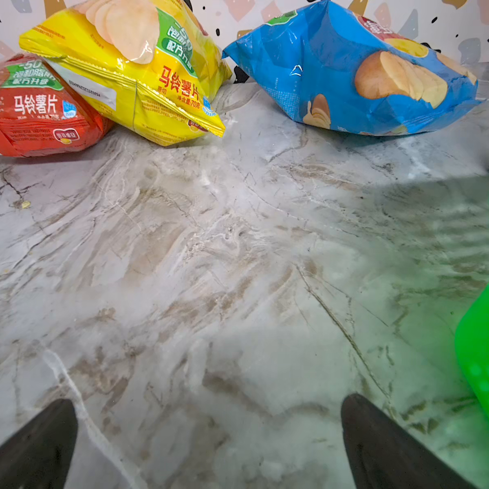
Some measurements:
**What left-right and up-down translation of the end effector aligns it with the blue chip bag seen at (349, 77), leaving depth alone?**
right by 0.114 metres; up by 0.106 metres

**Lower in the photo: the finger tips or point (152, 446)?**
point (152, 446)

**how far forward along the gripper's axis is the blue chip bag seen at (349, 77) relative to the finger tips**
0.194 metres

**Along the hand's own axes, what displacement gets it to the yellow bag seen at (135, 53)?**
left by 0.058 metres; up by 0.121 metres; forward by 0.196 metres

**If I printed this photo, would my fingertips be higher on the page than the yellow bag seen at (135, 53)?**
no

